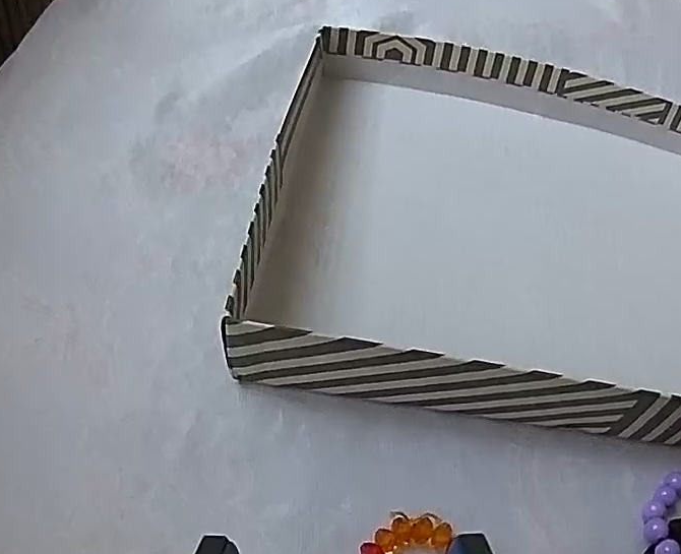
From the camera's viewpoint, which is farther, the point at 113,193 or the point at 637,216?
the point at 637,216

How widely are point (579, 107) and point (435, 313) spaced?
0.197 m

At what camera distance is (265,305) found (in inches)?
9.65

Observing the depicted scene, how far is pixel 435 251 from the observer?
0.924 ft

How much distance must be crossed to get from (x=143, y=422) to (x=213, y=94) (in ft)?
0.702

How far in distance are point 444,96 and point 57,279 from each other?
0.246 metres

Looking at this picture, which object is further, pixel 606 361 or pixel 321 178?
pixel 321 178

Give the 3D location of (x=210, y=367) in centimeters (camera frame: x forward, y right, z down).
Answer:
(23.2, -4.9, 3.4)

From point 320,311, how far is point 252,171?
0.097 m

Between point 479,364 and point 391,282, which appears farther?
point 391,282

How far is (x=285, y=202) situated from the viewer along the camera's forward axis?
28.3cm

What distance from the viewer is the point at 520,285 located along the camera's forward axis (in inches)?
10.78

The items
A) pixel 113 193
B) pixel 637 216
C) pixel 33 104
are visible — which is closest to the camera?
pixel 113 193

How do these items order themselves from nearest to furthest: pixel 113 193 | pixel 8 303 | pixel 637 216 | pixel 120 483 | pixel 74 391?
pixel 120 483
pixel 74 391
pixel 8 303
pixel 113 193
pixel 637 216

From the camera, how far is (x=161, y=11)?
41.6 centimetres

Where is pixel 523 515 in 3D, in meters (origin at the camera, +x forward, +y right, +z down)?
(0.202, 0.066, 0.083)

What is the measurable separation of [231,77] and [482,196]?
0.169 metres

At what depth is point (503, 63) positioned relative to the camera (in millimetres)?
353

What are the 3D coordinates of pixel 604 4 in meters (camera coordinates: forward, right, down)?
(0.434, 0.204, -0.225)

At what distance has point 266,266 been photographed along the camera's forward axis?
253 mm

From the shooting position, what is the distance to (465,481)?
0.209 meters

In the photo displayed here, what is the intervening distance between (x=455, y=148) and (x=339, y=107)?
0.231 ft

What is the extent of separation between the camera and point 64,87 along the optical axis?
1.168 ft
